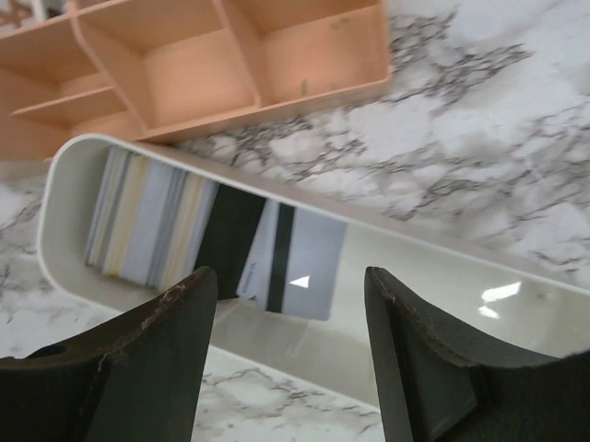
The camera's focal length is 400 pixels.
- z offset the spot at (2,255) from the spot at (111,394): 0.28m
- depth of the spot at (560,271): 0.26m
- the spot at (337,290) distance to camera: 0.29m
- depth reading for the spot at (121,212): 0.27m
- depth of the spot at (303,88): 0.28m
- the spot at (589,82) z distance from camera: 0.25m
